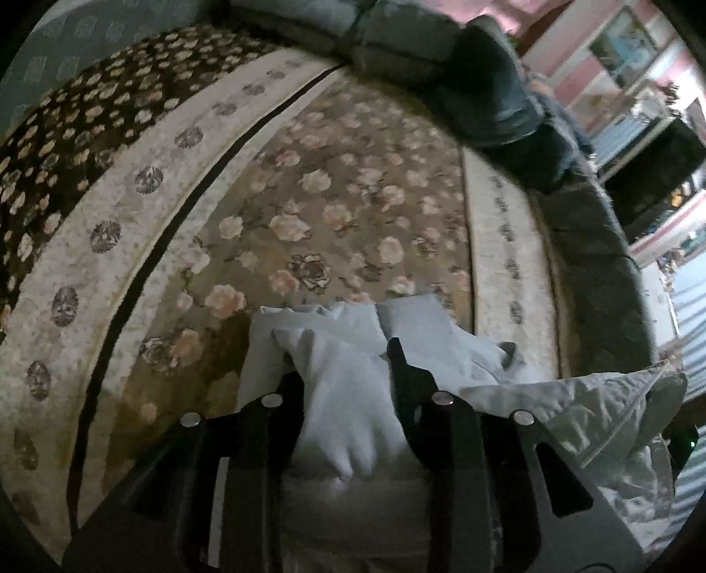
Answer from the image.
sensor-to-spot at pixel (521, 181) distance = 76.2 cm
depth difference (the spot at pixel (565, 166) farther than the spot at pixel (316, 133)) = 21.6 cm
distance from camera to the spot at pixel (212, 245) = 29.2 cm
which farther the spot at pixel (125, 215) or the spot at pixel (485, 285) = the spot at pixel (485, 285)
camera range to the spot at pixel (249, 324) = 27.4 cm
